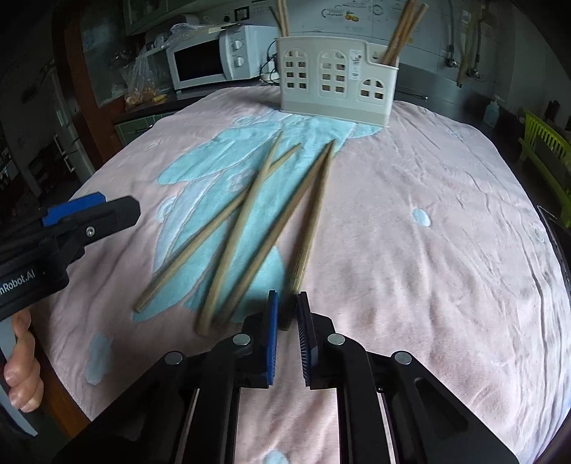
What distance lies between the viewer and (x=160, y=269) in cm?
15.1

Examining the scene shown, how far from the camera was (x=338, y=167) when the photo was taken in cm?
21.7

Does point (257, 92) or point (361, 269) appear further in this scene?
point (257, 92)

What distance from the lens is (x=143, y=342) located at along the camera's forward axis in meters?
0.11

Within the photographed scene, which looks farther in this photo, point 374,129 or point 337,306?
point 374,129

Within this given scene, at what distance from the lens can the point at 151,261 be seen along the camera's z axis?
15.6 centimetres

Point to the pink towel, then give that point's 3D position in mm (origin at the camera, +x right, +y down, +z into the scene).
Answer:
(446, 250), at (132, 6, 144)

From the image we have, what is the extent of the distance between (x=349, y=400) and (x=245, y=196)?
17.6 centimetres

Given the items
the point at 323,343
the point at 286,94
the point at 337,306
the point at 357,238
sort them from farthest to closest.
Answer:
the point at 286,94
the point at 357,238
the point at 337,306
the point at 323,343

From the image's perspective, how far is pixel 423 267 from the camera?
0.14m

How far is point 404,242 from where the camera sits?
0.15 metres

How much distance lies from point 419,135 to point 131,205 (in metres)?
0.39

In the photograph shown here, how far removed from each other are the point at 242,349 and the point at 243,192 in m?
0.15

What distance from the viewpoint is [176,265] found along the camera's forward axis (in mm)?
149

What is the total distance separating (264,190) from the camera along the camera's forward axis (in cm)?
19.9

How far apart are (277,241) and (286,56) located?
12.22 inches

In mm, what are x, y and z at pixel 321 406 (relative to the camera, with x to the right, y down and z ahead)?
(19, 85, 90)

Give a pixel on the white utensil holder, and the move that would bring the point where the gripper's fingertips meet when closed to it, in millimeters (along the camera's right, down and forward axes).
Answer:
[335, 82], offset (77, -282, 134)

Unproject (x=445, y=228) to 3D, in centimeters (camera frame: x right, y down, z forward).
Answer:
(14.4, -1.3, 15.9)
